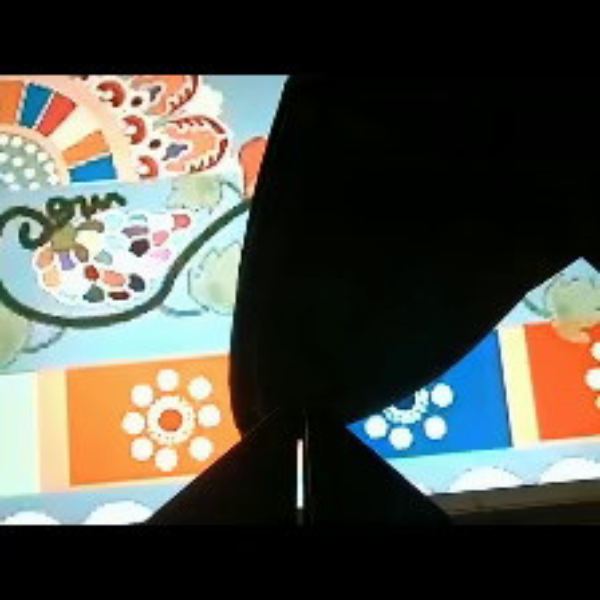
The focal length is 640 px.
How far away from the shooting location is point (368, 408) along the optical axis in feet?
1.15

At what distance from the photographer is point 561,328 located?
0.39 m

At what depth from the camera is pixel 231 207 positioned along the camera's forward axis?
416 mm

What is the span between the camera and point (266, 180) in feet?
1.30

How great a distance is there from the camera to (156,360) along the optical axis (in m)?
0.41

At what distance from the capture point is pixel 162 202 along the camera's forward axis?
41.8 cm

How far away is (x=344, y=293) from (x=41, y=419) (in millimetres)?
205

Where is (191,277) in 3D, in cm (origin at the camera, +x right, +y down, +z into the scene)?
(-5.6, -2.2, 41.1)

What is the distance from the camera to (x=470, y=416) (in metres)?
0.39

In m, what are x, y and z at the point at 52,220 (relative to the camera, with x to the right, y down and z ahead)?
(-0.149, -0.059, 0.421)

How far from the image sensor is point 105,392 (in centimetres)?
40.4

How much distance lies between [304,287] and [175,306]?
0.09 meters

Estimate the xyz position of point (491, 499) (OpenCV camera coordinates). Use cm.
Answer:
(12.5, 11.1, 37.9)

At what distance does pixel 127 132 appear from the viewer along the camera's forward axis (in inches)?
16.73

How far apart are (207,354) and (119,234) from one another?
98 mm

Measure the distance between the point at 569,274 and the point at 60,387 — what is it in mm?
324

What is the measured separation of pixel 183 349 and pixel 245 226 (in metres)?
0.09

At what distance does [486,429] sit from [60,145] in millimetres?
327
